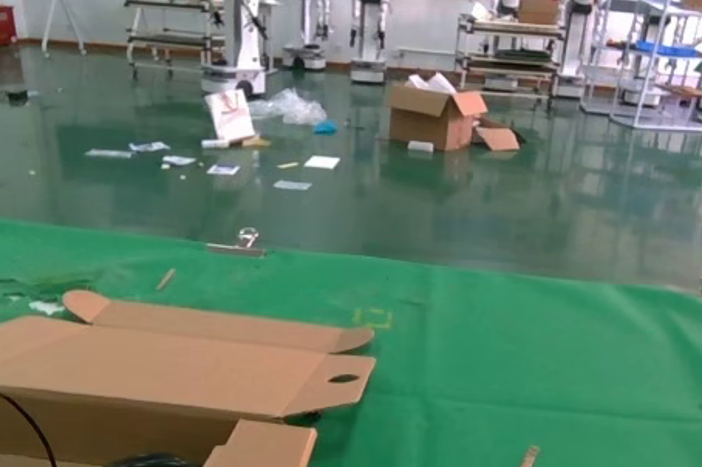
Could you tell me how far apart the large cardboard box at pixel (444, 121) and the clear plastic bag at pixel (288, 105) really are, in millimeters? 1414 mm
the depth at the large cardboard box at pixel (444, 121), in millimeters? 4054 mm
